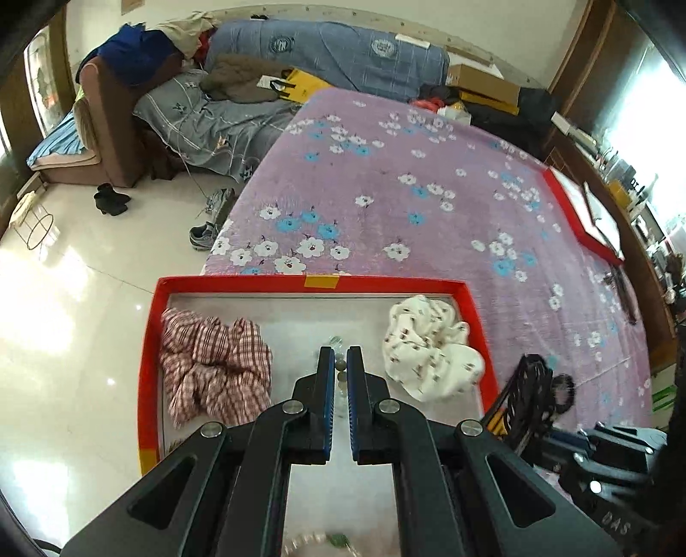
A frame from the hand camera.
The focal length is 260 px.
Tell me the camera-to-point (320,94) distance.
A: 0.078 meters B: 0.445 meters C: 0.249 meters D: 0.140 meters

B

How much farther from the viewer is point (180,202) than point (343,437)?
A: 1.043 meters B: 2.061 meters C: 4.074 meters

A

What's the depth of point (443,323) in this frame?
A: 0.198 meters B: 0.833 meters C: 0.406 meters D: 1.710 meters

A

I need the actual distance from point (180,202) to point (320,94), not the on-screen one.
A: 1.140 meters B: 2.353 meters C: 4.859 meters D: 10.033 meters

A

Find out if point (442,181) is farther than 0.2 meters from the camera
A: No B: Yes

B

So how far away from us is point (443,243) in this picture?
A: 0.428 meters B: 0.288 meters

B

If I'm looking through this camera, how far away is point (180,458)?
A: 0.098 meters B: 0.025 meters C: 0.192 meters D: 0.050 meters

D

